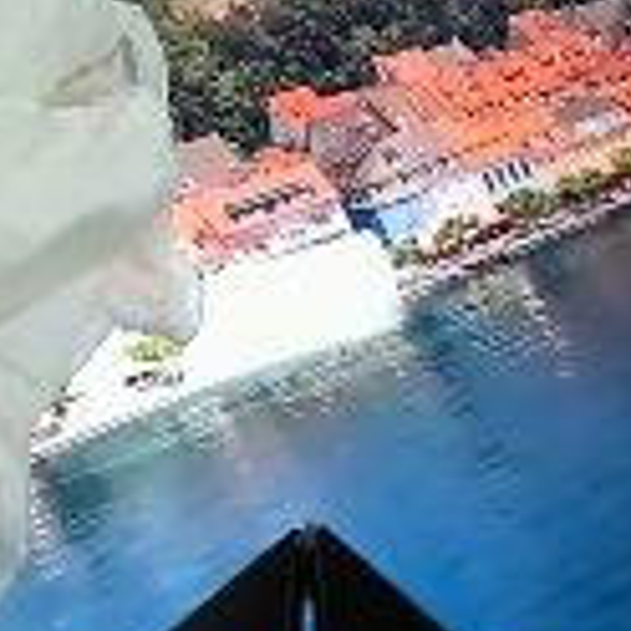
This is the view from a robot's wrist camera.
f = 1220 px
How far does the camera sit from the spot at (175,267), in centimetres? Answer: approximately 62.4 centimetres
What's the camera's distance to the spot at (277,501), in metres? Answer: approximately 0.594 metres
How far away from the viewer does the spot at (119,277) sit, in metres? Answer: approximately 0.611 metres
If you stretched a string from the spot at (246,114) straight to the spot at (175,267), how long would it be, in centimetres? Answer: approximately 11.0 centimetres
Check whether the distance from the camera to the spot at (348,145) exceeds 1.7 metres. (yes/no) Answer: no
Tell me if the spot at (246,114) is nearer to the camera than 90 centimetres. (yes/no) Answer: yes
